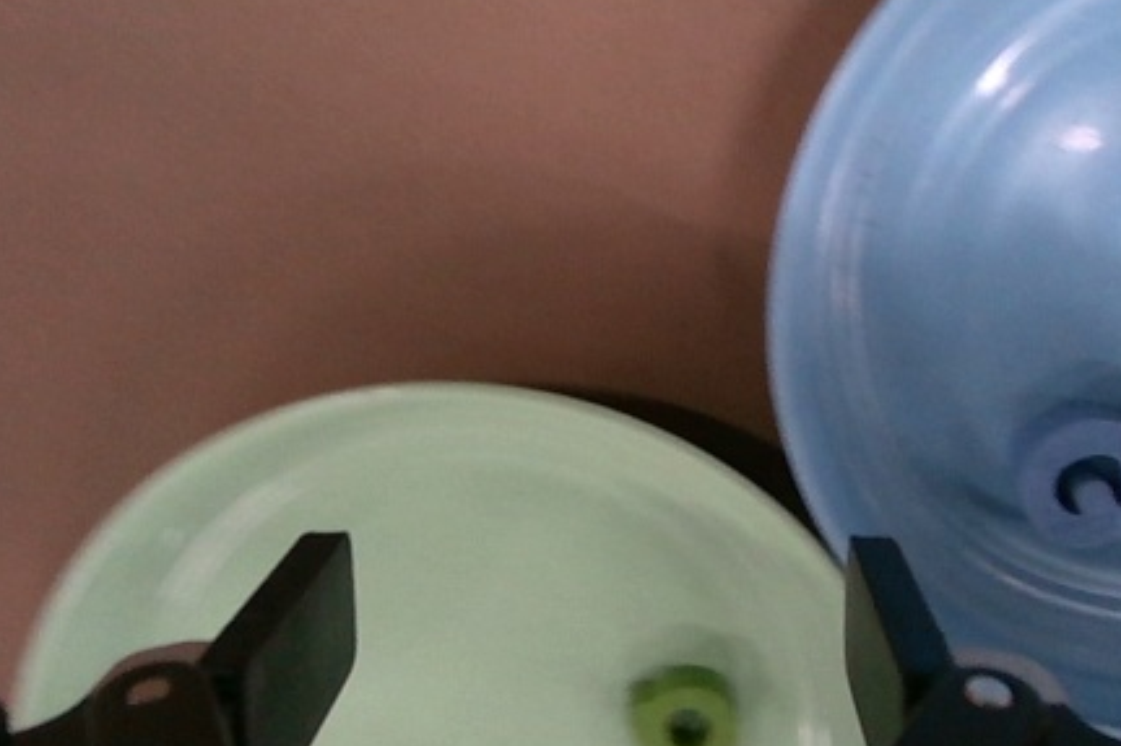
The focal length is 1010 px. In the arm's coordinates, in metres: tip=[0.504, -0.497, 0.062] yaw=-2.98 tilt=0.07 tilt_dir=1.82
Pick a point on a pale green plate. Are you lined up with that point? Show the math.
Pale green plate: pixel (552, 552)
Spot straight below the gripper: (612, 469)
Error right in the image ≈ -0.014 m
Error up in the image ≈ -0.024 m
Image right, in the arm's axes = (cos(yaw), sin(yaw)) = (cos(-2.98), sin(-2.98)) = (-0.987, -0.161)
Image up, in the arm's axes = (-sin(yaw), cos(yaw)) = (0.161, -0.987)
Move = error right × image right + error up × image up = -0.014 × (-0.987, -0.161) + (-0.024) × (0.161, -0.987) = (0.010, 0.026) m
Goal = tip + move = (0.504, -0.497) + (0.010, 0.026) = (0.514, -0.471) m
Length of the move = √(0.010² + 0.026²) = 0.028 m
Lined up (within 0.02 m)? 0.028 ≥ 0.02, so no
